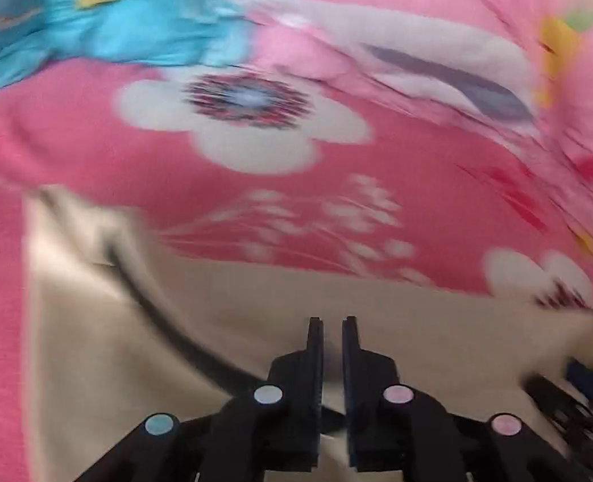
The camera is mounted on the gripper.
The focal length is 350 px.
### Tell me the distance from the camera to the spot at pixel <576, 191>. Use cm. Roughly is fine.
40

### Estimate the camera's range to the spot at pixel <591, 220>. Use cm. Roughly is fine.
37

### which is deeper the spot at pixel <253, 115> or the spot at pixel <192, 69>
spot at pixel <192, 69>

